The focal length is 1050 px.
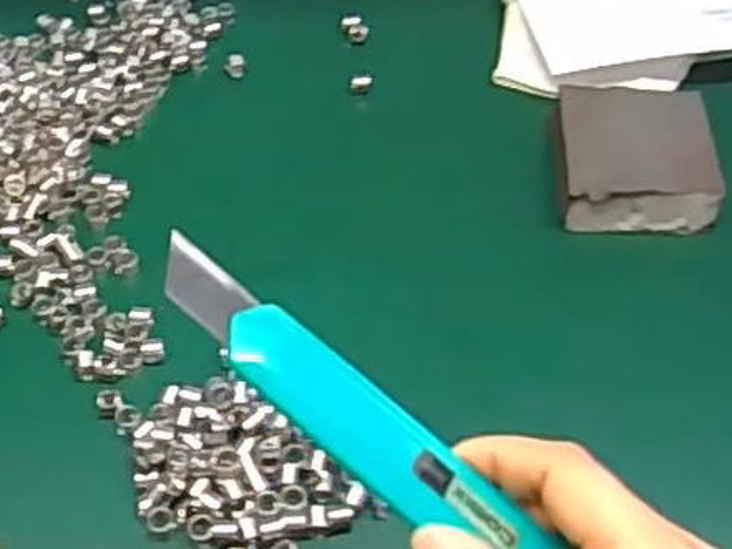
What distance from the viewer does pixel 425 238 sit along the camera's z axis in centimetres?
52.0

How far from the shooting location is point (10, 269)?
47.8cm

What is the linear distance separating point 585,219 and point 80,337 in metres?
0.239

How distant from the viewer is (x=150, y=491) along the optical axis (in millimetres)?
399

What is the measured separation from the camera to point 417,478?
291 mm

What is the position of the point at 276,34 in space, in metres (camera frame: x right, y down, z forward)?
(-0.053, -0.143, 0.611)

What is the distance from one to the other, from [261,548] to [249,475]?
0.098 ft

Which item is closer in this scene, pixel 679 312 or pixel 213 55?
pixel 679 312

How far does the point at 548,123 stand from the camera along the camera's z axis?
560mm

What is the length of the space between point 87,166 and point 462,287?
0.197m

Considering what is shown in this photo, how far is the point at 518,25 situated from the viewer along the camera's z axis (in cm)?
60.1

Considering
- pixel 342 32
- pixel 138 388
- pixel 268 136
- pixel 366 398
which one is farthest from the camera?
pixel 342 32

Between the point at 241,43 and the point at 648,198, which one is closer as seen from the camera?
the point at 648,198

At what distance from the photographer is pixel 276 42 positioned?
0.606m

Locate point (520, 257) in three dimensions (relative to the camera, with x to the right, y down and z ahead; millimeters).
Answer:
(73, -9, 515)

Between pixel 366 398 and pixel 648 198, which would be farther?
pixel 648 198

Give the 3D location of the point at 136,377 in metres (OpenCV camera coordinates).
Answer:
(-0.097, 0.044, 0.441)

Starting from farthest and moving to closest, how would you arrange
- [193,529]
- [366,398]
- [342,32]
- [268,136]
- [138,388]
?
[342,32], [268,136], [138,388], [193,529], [366,398]

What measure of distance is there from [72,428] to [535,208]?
0.816 feet

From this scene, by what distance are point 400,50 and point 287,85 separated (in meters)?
0.071

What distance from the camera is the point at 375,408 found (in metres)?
0.296

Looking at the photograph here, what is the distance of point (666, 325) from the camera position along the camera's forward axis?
49.2 centimetres

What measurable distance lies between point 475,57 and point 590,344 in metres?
0.193
